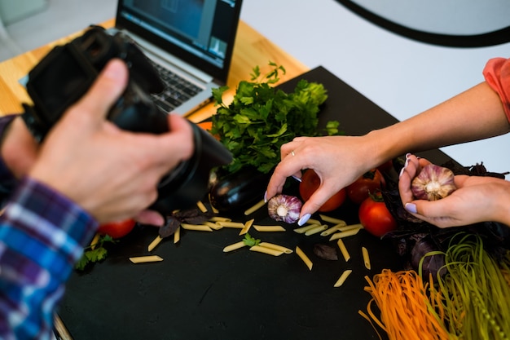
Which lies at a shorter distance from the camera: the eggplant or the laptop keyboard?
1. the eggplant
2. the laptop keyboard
1
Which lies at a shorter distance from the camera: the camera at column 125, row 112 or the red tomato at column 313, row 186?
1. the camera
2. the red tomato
1
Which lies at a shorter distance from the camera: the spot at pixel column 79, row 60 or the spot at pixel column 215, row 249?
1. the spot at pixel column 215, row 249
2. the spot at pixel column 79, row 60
2
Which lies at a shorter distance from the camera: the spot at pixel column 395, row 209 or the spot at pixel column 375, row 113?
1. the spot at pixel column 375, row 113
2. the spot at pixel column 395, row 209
2
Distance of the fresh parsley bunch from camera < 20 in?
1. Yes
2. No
2
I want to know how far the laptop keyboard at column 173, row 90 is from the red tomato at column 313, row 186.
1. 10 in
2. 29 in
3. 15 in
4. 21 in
3
